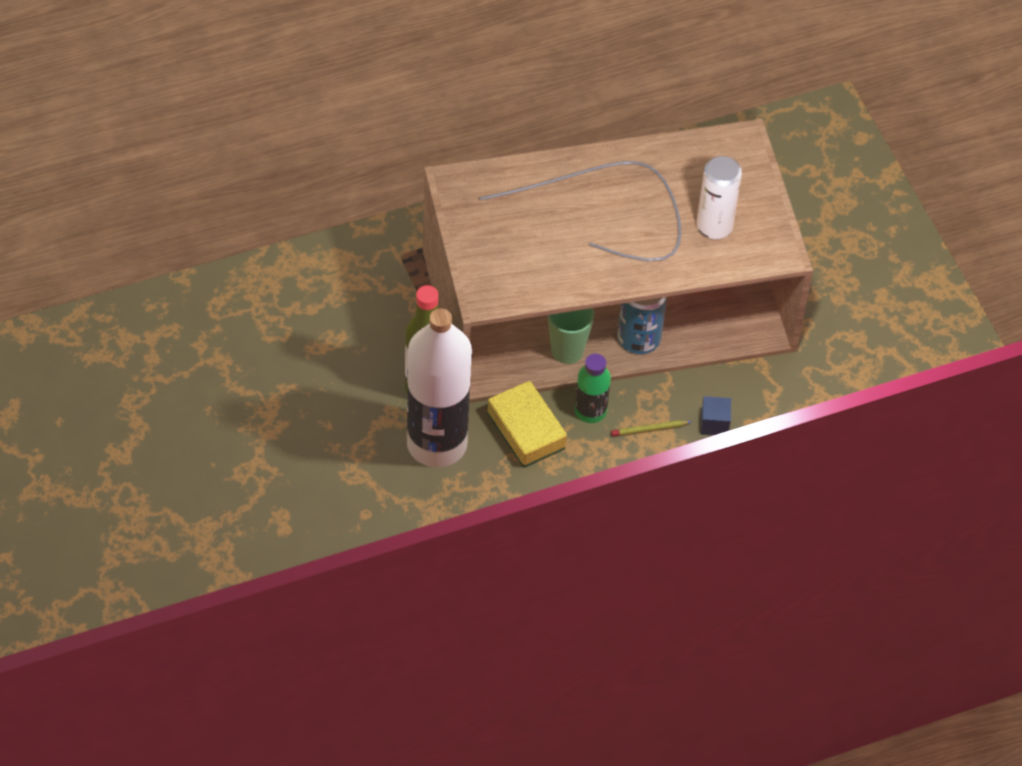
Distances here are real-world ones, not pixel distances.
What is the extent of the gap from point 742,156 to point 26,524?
3.841ft

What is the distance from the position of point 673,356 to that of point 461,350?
1.423ft

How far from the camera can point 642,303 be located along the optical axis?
4356 millimetres

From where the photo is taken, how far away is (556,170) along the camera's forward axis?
4398mm

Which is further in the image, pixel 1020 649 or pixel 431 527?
pixel 1020 649

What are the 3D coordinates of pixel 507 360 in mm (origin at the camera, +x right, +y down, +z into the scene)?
(-5, -33, 4439)

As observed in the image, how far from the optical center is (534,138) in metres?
5.47

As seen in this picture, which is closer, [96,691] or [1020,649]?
[96,691]

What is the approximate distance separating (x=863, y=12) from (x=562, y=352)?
1.54 m

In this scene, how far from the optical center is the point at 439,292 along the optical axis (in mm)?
4442

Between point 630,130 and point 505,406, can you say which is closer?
point 505,406

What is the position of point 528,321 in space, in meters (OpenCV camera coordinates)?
(0.026, -0.092, 4.481)

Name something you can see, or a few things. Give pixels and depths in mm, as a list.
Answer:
- can (719, 197): 4252 mm
- bottle (593, 390): 4324 mm

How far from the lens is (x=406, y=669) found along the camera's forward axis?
4001 millimetres

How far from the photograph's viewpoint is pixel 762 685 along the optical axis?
4.46 metres

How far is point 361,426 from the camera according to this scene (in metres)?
4.38

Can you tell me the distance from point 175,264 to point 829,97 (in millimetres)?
1238

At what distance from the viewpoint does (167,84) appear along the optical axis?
551.2 cm
